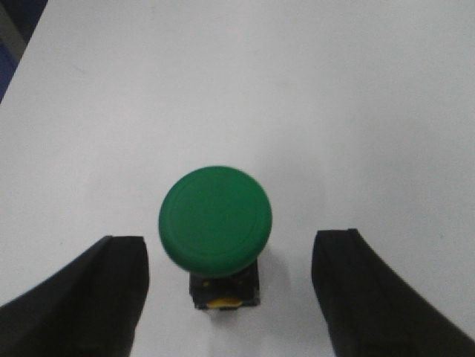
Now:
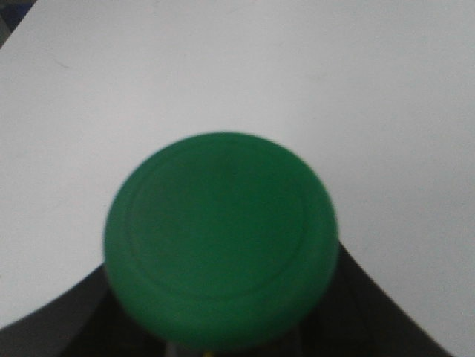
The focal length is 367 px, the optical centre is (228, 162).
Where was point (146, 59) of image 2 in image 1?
[148, 64]
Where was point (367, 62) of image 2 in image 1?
[323, 72]
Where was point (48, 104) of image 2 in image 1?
[73, 104]
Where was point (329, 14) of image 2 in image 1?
[298, 26]
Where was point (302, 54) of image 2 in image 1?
[273, 64]
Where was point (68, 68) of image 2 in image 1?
[85, 71]
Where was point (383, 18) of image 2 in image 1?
[340, 31]
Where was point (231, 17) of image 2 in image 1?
[218, 26]
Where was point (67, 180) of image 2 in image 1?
[95, 167]
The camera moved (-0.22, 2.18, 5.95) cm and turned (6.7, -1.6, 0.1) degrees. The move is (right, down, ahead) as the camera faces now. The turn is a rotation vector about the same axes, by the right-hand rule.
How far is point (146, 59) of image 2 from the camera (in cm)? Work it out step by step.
Match in image 1: (148, 64)
Lens distortion: small
With the camera's turn undone = (148, 64) rotated by (-6.7, 1.6, -0.1) degrees = (160, 109)
Parallax in y = 109 - 59 = 50 px
Pixels from centre = 109 - 162 = -53 px
Depth = (focal length × move down - pixels from centre × move ahead) / parallax = (367 × 2.18 - (-53) × 5.95) / 50 = (800.06 - (-315.35)) / 50 = 1115.41 / 50 = 22.3 cm
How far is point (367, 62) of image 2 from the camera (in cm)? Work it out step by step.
Match in image 1: (323, 72)
Lens distortion: small
With the camera's turn undone = (323, 72) rotated by (-6.7, 1.6, -0.1) degrees = (332, 116)
Parallax in y = 116 - 62 = 54 px
Pixels from centre = 116 - 162 = -46 px
Depth = (focal length × move down - pixels from centre × move ahead) / parallax = (367 × 2.18 - (-46) × 5.95) / 54 = (800.06 - (-273.7)) / 54 = 1073.76 / 54 = 19.9 cm
